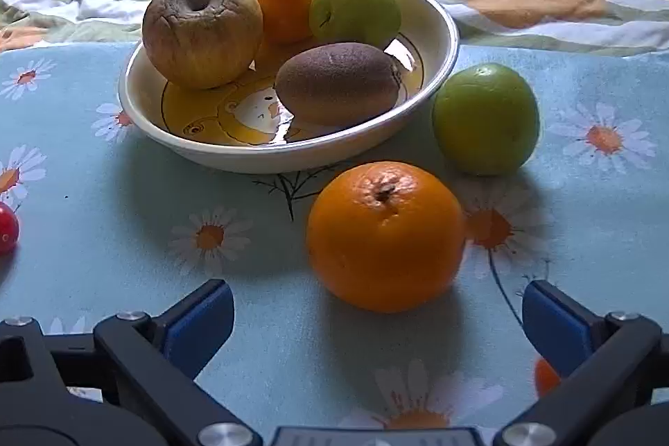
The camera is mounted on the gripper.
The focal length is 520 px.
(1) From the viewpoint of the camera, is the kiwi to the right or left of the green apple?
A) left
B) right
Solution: A)
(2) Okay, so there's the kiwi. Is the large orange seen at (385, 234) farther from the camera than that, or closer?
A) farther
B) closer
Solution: B)
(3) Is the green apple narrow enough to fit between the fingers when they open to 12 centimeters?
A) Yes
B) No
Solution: A)
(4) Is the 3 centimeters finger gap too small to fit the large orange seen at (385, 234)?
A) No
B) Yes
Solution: B)
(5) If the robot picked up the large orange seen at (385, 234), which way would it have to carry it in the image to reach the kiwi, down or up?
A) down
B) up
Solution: B)
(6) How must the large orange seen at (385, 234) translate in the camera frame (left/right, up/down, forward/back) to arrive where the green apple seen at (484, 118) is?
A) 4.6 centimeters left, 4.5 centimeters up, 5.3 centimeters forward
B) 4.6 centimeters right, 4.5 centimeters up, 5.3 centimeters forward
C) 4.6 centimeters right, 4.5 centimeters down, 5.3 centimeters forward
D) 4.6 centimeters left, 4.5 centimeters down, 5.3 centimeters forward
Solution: B)
